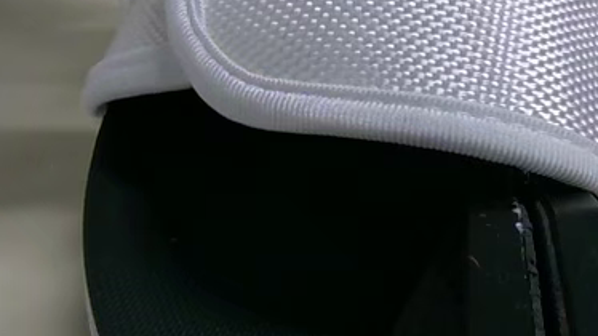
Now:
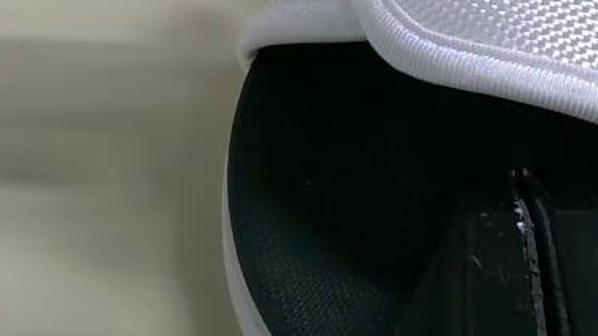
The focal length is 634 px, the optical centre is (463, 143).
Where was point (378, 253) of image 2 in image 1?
[247, 306]
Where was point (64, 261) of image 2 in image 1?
out of view
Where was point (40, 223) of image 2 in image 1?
out of view
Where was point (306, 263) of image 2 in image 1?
[172, 329]
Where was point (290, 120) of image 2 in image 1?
[147, 177]
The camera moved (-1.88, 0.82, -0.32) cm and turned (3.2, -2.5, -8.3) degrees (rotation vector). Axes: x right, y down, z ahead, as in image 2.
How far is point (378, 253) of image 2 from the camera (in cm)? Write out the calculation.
In image 1: (247, 306)
Lens distortion: small
With the camera's turn undone = (247, 306) rotated by (-3.2, 2.5, 8.3) degrees = (251, 310)
Shift in x = 251 - 378 = -127 px
Pixels from centre = 251 - 463 = -212 px
Depth = (focal length * move right - pixels from centre * move ahead) / shift = (634 * (-1.88) - (-212) * (-0.32)) / (-127) = (-1191.92 - 67.84) / (-127) = -1259.76 / (-127) = 9.9 cm
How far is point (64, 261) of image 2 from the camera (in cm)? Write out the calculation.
In image 1: out of view, so can't triangulate
Depth ≈ 9.8 cm
